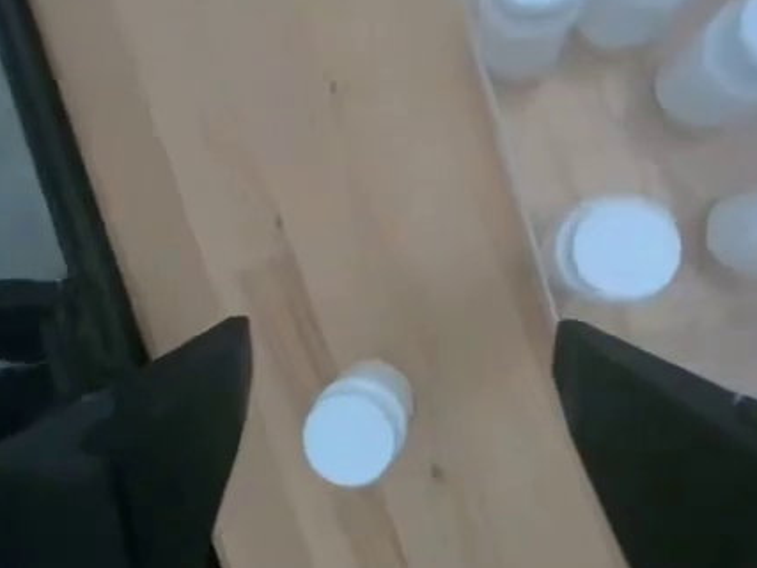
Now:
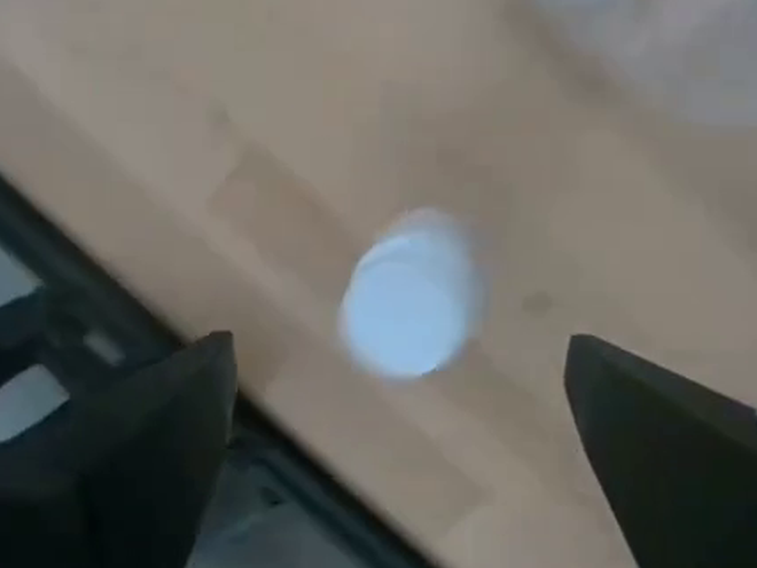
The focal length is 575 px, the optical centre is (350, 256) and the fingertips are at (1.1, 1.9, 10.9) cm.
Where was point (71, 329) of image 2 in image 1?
[71, 315]
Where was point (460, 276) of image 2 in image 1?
[403, 431]
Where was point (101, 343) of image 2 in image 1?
[89, 337]
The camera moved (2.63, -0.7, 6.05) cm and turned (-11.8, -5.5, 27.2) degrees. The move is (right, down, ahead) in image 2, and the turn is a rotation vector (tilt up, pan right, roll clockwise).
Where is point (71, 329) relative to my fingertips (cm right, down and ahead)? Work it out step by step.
In image 1: (71, 315)
Lens distortion: small
Corrected for the turn = (71, 315) rotated by (11.8, 5.5, -27.2) degrees = (167, 302)
Shift in x = 167 - 71 = 96 px
Pixels from centre = 167 - 350 = -183 px
Depth = (focal length * move right - pixels from centre * move ahead) / shift = (575 * 2.63 - (-183) * 6.05) / 96 = (1512.25 - (-1107.15)) / 96 = 2619.4 / 96 = 27.3 cm
Right of the camera = (x - centre x) * depth / focal length = (71 - 350) * 27.3 / 575 = -13.2 cm
Down from the camera = (y - centre y) * depth / focal length = (329 - 256) * 27.3 / 575 = 3.5 cm
Offset = (right, down, depth) - fingertips = (-13.2, 3.5, 27.3) - (1.1, 1.9, 10.9) = (-14.3, 1.6, 16.4) cm
Between the fingers? no
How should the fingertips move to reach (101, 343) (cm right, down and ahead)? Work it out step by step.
In image 1: (89, 337)
Lens distortion: small
Corrected for the turn = (89, 337) rotated by (11.8, 5.5, -27.2) degrees = (192, 313)
Shift in x = 192 - 101 = 91 px
Pixels from centre = 192 - 350 = -158 px
Depth = (focal length * move right - pixels from centre * move ahead) / shift = (575 * 2.63 - (-158) * 6.05) / 91 = (1512.25 - (-955.9)) / 91 = 2468.15 / 91 = 27.1 cm
Right of the camera = (x - centre x) * depth / focal length = (101 - 350) * 27.1 / 575 = -11.7 cm
Down from the camera = (y - centre y) * depth / focal length = (343 - 256) * 27.1 / 575 = 4.1 cm
Offset = (right, down, depth) - fingertips = (-11.7, 4.1, 27.1) - (1.1, 1.9, 10.9) = (-12.8, 2.2, 16.2) cm
Between the fingers? no
